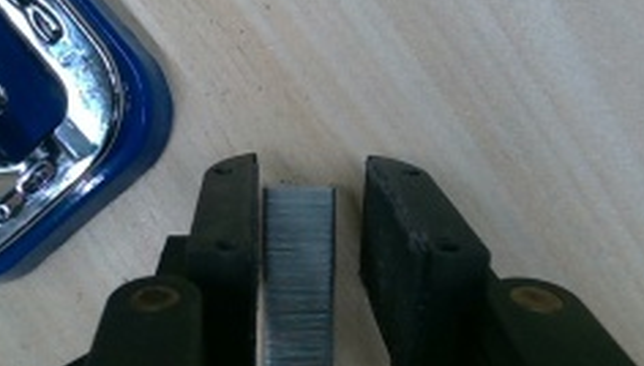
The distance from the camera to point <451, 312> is 7.2 centimeters.
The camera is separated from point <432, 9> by 11.0 centimeters.
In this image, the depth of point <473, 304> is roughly 7.2 centimeters.
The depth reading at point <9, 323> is 11.3 centimeters.
